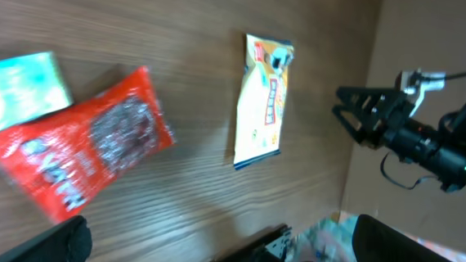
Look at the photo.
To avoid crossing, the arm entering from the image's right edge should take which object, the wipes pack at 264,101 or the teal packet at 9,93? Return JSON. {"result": "the wipes pack"}
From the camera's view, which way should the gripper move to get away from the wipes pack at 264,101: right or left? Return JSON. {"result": "left"}
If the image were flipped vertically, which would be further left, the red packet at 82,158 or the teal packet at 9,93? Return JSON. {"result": "the teal packet"}
